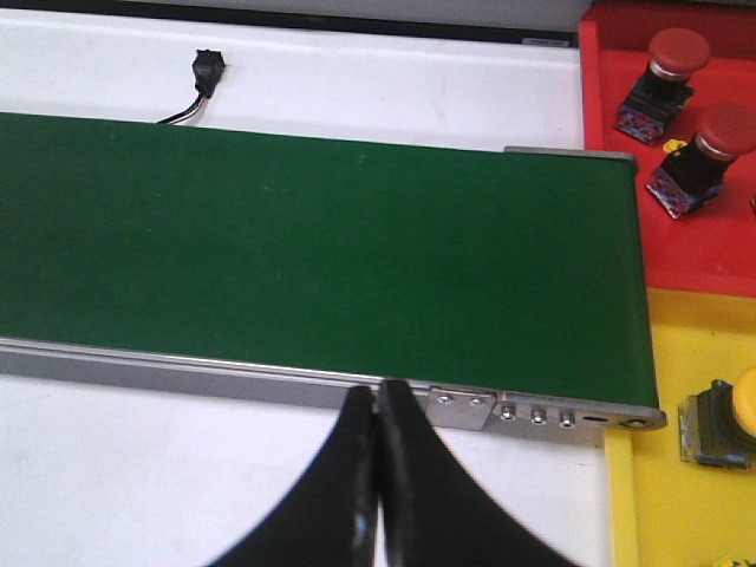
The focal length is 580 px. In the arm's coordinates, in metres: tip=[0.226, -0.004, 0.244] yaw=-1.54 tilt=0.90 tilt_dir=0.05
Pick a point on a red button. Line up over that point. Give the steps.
Red button: pixel (680, 52)
Spot straight below the gripper: (397, 535)
Gap right in the image ≈ 0.191 m
Gap up in the image ≈ 0.279 m
Image right, in the arm's axes = (cos(yaw), sin(yaw)) = (cos(-1.54), sin(-1.54)) = (0.031, -1.000)
Image up, in the arm's axes = (-sin(yaw), cos(yaw)) = (1.000, 0.031)
Move = gap right × image right + gap up × image up = 0.191 × (0.031, -1.000) + 0.279 × (1.000, 0.031) = (0.285, -0.182) m
Target = tip + move = (0.226, -0.004) + (0.285, -0.182) = (0.511, -0.186) m
Length of the move = √(0.285² + (-0.182)²) = 0.338 m
Lined up before the move (within 0.02 m)? 0.338 ≥ 0.02, so no
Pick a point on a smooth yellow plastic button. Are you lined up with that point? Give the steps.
Smooth yellow plastic button: pixel (744, 390)
Spot straight below the gripper: (397, 535)
Gap right in the image ≈ 0.164 m
Gap up in the image ≈ 0.059 m
Image right, in the arm's axes = (cos(yaw), sin(yaw)) = (cos(-1.54), sin(-1.54)) = (0.031, -1.000)
Image up, in the arm's axes = (-sin(yaw), cos(yaw)) = (1.000, 0.031)
Move = gap right × image right + gap up × image up = 0.164 × (0.031, -1.000) + 0.059 × (1.000, 0.031) = (0.064, -0.162) m
Target = tip + move = (0.226, -0.004) + (0.064, -0.162) = (0.290, -0.166) m
Length of the move = √(0.064² + (-0.162)²) = 0.174 m
Lined up (within 0.02 m)? 0.174 ≥ 0.02, so no
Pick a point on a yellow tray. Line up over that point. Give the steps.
Yellow tray: pixel (680, 514)
Spot straight below the gripper: (397, 535)
Gap right in the image ≈ 0.154 m
Gap up in the image ≈ 0.016 m
Image right, in the arm's axes = (cos(yaw), sin(yaw)) = (cos(-1.54), sin(-1.54)) = (0.031, -1.000)
Image up, in the arm's axes = (-sin(yaw), cos(yaw)) = (1.000, 0.031)
Move = gap right × image right + gap up × image up = 0.154 × (0.031, -1.000) + 0.016 × (1.000, 0.031) = (0.021, -0.154) m
Target = tip + move = (0.226, -0.004) + (0.021, -0.154) = (0.247, -0.158) m
Length of the move = √(0.021² + (-0.154)²) = 0.155 m
Lined up before the move (within 0.02 m)? 0.155 ≥ 0.02, so no
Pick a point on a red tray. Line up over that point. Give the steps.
Red tray: pixel (704, 251)
Spot straight below the gripper: (397, 535)
Gap right in the image ≈ 0.211 m
Gap up in the image ≈ 0.179 m
Image right, in the arm's axes = (cos(yaw), sin(yaw)) = (cos(-1.54), sin(-1.54)) = (0.031, -1.000)
Image up, in the arm's axes = (-sin(yaw), cos(yaw)) = (1.000, 0.031)
Move = gap right × image right + gap up × image up = 0.211 × (0.031, -1.000) + 0.179 × (1.000, 0.031) = (0.186, -0.205) m
Target = tip + move = (0.226, -0.004) + (0.186, -0.205) = (0.412, -0.209) m
Length of the move = √(0.186² + (-0.205)²) = 0.277 m
Lined up before the move (within 0.02 m)? 0.277 ≥ 0.02, so no
